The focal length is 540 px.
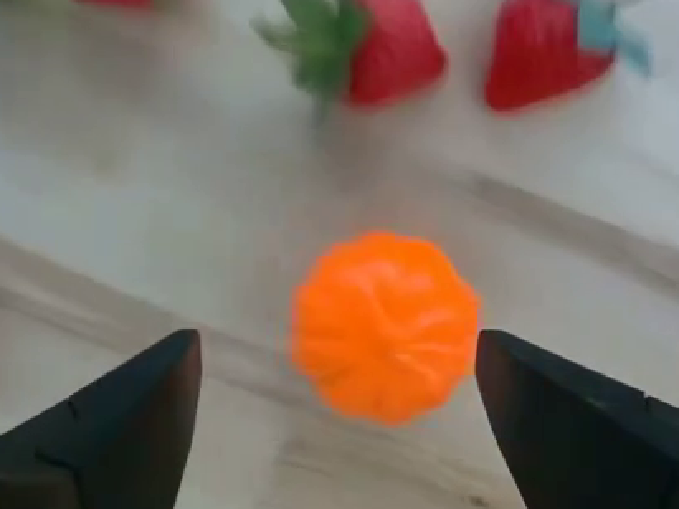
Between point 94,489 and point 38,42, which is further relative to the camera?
point 38,42

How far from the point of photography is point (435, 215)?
0.170 metres

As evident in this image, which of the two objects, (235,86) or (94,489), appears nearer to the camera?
(94,489)

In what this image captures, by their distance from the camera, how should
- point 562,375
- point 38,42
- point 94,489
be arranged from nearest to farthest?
point 94,489 → point 562,375 → point 38,42

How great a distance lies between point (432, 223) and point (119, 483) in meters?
0.125

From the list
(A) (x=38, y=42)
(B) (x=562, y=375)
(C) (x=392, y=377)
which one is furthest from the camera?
(A) (x=38, y=42)

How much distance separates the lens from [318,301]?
0.140 metres

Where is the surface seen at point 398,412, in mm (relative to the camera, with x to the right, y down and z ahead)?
(15, 41, 140)

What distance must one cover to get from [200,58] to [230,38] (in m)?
0.011

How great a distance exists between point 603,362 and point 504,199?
6.2 cm

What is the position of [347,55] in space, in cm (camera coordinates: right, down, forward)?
(0.2, -5.0, 13.7)

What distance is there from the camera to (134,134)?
164 millimetres

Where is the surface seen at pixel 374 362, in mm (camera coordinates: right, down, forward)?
(8, 27, 136)

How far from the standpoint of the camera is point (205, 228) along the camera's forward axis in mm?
168

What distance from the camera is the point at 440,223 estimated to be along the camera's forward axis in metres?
0.170

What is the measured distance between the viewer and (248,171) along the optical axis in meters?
0.166

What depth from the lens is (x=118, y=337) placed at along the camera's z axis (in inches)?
6.72

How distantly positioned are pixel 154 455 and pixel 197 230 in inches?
3.94

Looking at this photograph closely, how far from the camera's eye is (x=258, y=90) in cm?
16.4

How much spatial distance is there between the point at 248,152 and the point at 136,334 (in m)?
0.069

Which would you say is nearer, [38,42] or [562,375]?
[562,375]

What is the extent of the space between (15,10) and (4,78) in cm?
2.1

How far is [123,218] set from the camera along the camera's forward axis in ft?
0.547
